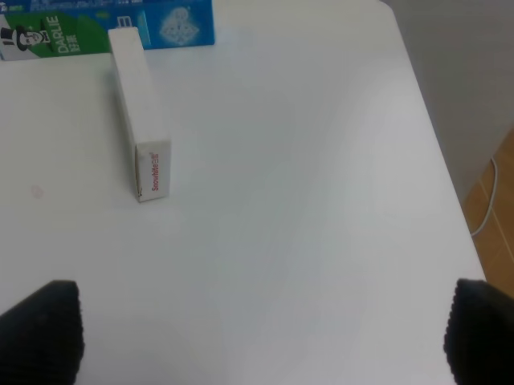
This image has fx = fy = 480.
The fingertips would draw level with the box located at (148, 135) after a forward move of 27.8 centimeters.
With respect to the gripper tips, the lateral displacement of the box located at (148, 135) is 8.9 centimeters left.
